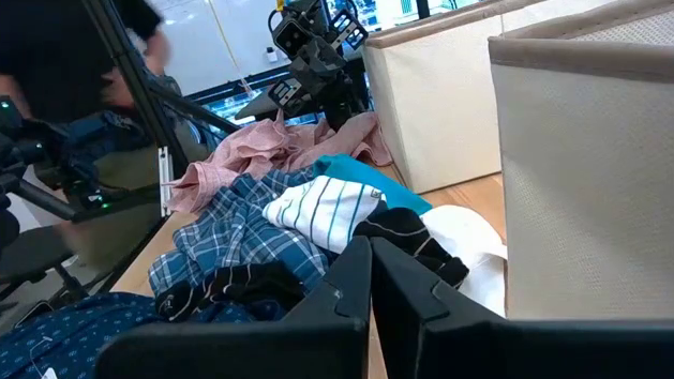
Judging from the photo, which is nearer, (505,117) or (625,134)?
(625,134)

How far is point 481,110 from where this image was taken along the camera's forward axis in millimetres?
428

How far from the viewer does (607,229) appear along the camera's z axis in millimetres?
124

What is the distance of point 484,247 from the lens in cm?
29.7

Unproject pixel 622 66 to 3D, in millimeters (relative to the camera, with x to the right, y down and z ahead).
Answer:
(82, -35, 98)

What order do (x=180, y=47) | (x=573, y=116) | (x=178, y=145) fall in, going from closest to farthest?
(x=573, y=116) → (x=178, y=145) → (x=180, y=47)

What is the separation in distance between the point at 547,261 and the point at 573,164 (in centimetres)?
5.7

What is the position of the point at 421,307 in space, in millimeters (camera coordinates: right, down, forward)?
(16, 22, 64)

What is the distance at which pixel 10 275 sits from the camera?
1223mm

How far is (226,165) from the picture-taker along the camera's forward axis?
1.917ft

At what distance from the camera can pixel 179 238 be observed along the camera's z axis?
470mm

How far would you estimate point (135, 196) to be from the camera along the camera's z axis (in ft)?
2.733

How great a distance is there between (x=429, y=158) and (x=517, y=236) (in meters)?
0.285

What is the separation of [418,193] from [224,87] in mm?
2894

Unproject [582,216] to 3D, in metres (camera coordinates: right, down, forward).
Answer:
(0.095, 0.011, 0.132)

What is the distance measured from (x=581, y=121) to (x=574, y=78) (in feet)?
0.049

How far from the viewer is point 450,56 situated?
1.308ft

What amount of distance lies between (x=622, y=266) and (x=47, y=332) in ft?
1.205

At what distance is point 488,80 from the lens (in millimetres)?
412

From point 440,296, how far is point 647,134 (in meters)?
0.084

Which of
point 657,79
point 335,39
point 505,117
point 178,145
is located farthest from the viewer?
point 178,145

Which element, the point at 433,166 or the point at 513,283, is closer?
the point at 513,283

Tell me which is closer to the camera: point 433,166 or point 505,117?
point 505,117
